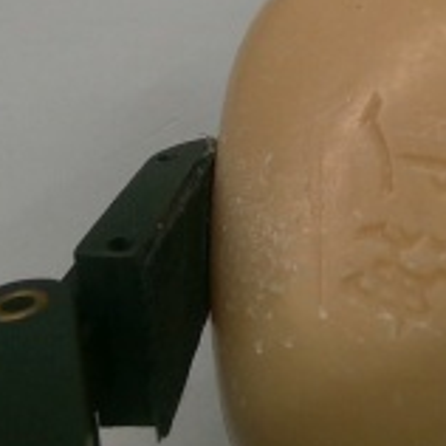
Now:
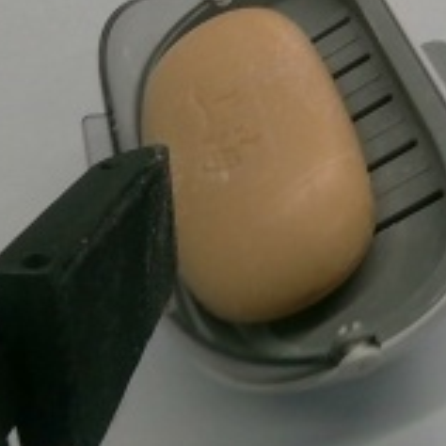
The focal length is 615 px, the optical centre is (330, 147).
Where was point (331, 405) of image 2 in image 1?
out of view
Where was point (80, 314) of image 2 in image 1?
on the gripper
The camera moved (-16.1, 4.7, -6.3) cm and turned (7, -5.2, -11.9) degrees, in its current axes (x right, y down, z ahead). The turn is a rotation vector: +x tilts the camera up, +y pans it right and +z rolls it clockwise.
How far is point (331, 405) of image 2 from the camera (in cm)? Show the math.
Same point in image 1: out of view, so can't triangulate
Depth ≈ 16.9 cm
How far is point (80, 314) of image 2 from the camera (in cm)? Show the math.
Same point in image 1: it moves with the camera, so can't triangulate
Depth ≈ 7.0 cm
